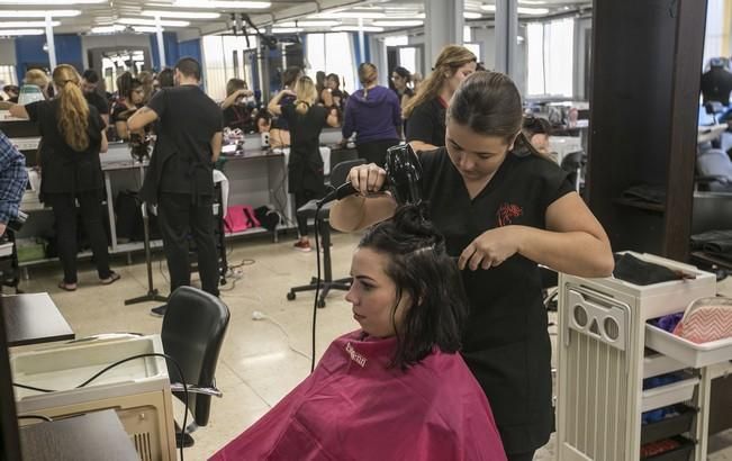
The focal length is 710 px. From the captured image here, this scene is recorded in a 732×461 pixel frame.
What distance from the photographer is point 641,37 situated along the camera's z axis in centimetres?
239

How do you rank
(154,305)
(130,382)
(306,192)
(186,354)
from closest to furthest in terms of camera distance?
(130,382)
(186,354)
(154,305)
(306,192)

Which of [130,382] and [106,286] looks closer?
[130,382]

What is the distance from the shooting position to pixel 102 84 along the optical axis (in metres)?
11.7

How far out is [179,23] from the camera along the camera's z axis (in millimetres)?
10727

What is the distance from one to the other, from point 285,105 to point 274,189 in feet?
3.25

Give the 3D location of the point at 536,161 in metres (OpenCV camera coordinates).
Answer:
(0.32, -0.13, 1.33)

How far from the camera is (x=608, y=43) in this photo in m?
2.36

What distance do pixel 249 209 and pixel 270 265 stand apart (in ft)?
2.81

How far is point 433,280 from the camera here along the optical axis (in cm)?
124

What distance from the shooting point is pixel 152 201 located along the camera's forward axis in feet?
13.1

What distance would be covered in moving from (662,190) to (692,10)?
0.63m

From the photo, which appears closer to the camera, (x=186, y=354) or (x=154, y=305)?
(x=186, y=354)

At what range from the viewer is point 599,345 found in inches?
83.6

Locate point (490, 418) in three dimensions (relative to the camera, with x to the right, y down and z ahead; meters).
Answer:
(0.23, 0.35, 1.31)

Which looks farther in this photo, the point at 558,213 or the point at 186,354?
the point at 186,354

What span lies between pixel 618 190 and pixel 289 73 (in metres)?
3.86

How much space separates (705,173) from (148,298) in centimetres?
359

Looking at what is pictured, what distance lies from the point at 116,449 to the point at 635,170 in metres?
2.03

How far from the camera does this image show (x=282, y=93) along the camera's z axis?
18.9ft

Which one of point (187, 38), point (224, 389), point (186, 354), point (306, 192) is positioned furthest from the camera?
point (187, 38)

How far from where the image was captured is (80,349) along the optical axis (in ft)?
5.74

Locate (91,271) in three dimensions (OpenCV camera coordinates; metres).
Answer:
(-2.03, 0.30, 5.23)
